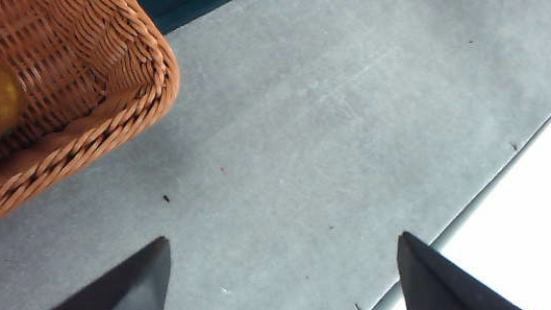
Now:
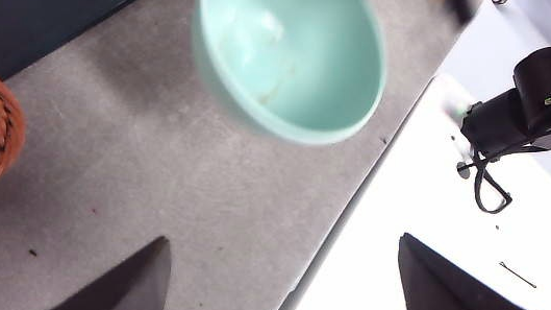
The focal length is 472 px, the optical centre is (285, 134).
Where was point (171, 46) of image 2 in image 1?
[309, 21]
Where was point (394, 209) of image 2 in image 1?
[515, 221]
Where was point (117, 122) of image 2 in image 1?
[251, 89]
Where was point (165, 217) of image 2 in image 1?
[283, 187]
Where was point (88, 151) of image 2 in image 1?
[222, 113]
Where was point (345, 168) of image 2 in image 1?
[468, 169]
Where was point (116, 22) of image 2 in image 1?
out of view
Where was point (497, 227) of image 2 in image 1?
out of view
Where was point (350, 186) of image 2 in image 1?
[471, 188]
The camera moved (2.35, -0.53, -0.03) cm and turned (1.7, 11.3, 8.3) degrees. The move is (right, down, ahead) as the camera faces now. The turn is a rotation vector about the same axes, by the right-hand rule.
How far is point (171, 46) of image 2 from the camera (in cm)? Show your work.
In image 1: (309, 21)
Lens distortion: small
Corrected for the turn = (309, 21) rotated by (-1.7, -11.3, -8.3) degrees = (200, 39)
Shift in x = 200 - 171 = 29 px
Pixels from centre = 200 - 285 = -85 px
Depth = (focal length * move right - pixels from centre * move ahead) / shift = (472 * 2.35 - (-85) * (-0.03)) / 29 = (1109.2 - 2.55) / 29 = 1106.65 / 29 = 38.2 cm
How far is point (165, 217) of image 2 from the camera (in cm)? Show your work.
In image 1: (283, 187)
Lens distortion: small
Corrected for the turn = (283, 187) rotated by (-1.7, -11.3, -8.3) degrees = (198, 209)
Shift in x = 198 - 165 = 33 px
Pixels from centre = 198 - 285 = -87 px
Depth = (focal length * move right - pixels from centre * move ahead) / shift = (472 * 2.35 - (-87) * (-0.03)) / 33 = (1109.2 - 2.61) / 33 = 1106.59 / 33 = 33.5 cm
